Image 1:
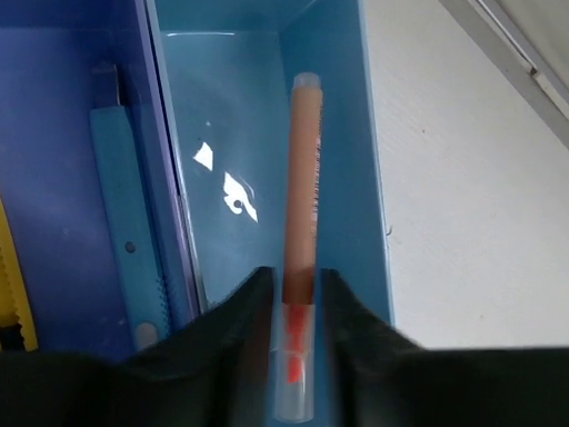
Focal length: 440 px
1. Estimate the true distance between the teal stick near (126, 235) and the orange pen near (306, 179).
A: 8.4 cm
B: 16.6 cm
A
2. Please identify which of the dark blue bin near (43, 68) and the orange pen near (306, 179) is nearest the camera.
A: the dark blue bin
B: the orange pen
B
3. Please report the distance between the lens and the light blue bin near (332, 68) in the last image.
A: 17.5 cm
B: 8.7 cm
A
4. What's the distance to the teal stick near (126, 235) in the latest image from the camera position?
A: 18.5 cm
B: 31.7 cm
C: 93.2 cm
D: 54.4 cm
A
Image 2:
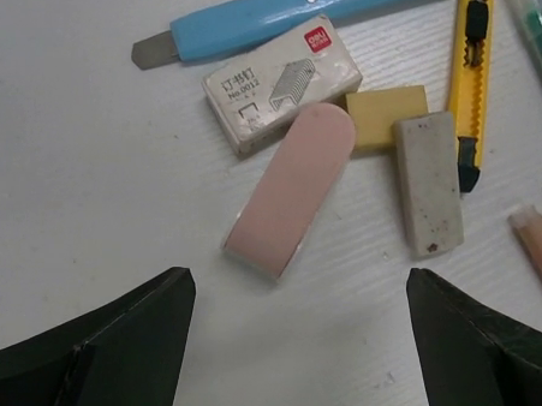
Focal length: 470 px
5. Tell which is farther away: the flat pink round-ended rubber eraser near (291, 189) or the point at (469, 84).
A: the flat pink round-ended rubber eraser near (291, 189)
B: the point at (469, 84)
B
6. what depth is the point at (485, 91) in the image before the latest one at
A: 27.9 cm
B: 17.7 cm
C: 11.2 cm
A
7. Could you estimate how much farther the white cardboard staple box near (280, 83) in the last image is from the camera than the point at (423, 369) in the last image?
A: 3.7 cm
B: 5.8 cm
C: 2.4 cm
B
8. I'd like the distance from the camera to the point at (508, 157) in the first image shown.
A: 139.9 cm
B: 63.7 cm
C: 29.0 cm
C
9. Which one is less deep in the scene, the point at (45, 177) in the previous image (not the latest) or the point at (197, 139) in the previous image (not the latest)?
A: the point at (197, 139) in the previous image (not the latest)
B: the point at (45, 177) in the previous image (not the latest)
B
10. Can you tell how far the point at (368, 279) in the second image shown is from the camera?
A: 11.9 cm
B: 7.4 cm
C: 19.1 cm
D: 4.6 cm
C
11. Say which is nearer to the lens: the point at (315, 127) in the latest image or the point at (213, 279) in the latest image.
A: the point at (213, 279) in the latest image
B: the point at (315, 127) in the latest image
B
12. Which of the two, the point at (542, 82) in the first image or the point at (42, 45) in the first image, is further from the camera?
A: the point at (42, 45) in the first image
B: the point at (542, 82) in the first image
B
